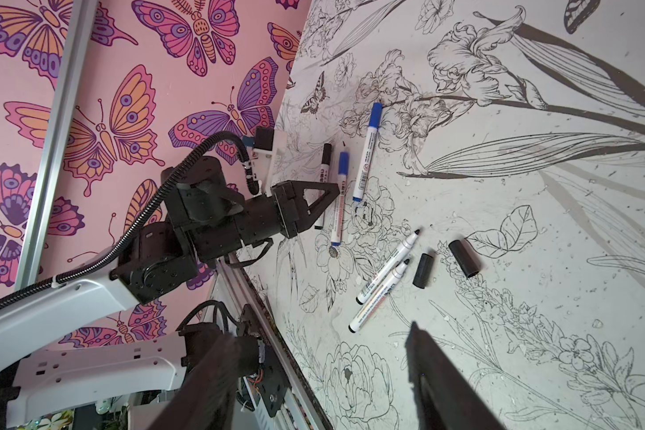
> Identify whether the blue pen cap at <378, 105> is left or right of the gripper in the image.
Right
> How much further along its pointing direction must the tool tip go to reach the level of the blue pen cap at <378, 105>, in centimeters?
Approximately 36.8 centimeters
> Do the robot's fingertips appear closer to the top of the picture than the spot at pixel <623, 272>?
No
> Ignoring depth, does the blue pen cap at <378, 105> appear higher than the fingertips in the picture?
Yes
